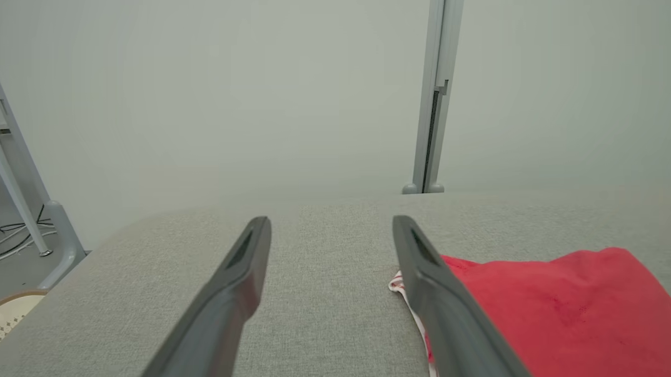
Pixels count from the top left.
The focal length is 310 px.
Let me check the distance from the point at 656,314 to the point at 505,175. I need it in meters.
0.686

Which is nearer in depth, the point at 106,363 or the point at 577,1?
point at 106,363

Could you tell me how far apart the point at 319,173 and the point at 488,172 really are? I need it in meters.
0.464

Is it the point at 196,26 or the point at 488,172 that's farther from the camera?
point at 488,172

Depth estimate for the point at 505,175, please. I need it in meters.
0.839

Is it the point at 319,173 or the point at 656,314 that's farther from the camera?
point at 319,173

